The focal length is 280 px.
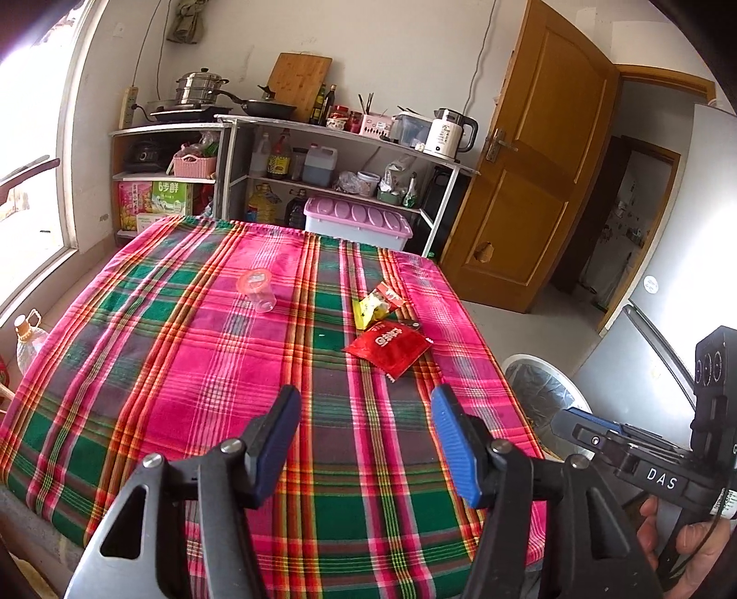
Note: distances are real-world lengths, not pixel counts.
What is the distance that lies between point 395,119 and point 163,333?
1411mm

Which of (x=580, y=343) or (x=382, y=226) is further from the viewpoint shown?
(x=580, y=343)

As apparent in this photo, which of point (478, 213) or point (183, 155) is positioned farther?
point (478, 213)

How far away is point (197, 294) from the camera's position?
1.033ft

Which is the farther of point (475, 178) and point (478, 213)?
point (478, 213)

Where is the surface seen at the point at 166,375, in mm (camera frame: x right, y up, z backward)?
(-186, -55, -216)

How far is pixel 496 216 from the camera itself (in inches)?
51.87

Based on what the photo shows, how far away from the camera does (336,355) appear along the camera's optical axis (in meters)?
0.30

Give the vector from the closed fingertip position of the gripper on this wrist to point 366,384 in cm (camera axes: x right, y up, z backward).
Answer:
(0.2, -3.5, -15.2)

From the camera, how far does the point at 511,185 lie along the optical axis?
3.961 feet

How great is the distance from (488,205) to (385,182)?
0.55 meters

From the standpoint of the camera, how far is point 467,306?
5.251 feet

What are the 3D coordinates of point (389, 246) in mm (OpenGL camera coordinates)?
(121, 342, -1349)

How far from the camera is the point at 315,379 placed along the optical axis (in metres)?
0.27

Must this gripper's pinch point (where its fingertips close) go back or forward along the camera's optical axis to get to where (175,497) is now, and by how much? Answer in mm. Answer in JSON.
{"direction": "back", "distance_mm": 75}

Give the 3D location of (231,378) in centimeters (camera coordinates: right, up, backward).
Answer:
(-12.4, -5.7, -23.9)

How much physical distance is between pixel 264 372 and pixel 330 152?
1383 millimetres

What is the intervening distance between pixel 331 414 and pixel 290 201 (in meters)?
1.50

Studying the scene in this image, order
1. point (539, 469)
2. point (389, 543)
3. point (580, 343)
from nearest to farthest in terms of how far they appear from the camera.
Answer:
point (539, 469)
point (389, 543)
point (580, 343)

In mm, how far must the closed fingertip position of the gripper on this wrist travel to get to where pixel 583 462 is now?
99

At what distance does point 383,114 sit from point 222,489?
153.3 cm

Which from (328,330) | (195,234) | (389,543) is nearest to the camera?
(389,543)

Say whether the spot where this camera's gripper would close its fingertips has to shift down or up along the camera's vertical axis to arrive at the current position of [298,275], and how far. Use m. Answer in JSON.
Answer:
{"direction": "up", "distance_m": 0.096}

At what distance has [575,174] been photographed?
114.5cm

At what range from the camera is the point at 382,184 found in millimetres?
1417

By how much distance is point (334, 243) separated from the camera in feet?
1.74

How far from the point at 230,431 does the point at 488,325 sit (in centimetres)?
153.8
